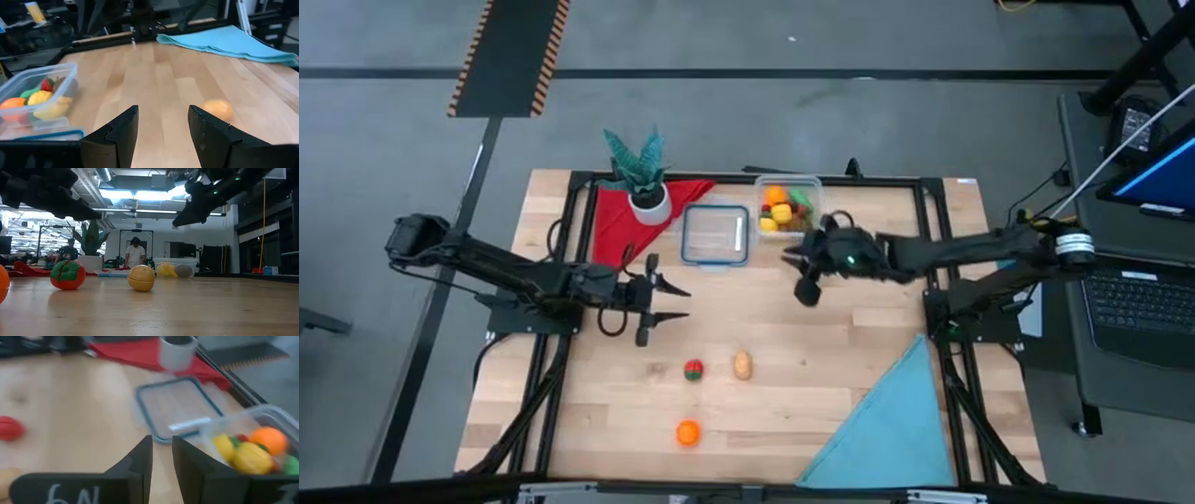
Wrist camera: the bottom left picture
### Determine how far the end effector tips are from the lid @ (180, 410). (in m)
About 0.246 m from the lid @ (180, 410).

